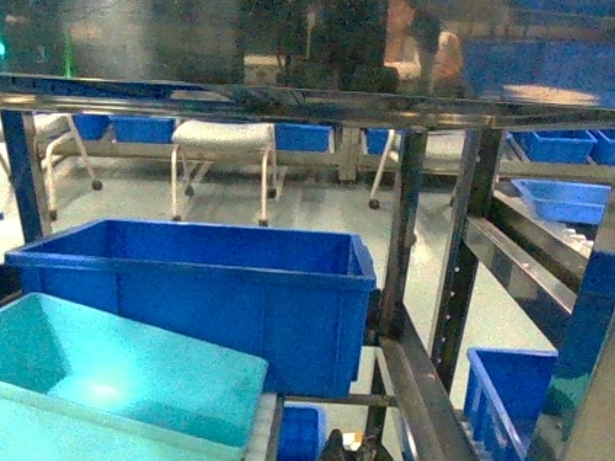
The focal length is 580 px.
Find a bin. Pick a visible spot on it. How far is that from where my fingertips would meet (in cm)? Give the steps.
Where the fingertips would meet: at (349, 444), depth ≈ 10.1 cm
Bin: at (274, 294), depth ≈ 76.0 cm
Ahead = object depth − fingertip depth = 76.0 − 10.1 = 65.9 cm
Right of the fingertips ≈ -3.9 cm
Down from the fingertips ≈ -4.7 cm
Total distance = √(ahead² + right² + down²) = √(65.9² + (-3.9)² + (-4.7)²) = 66.2 cm
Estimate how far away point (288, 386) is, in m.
0.806
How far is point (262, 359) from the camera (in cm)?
76.2
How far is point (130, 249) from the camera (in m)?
1.109
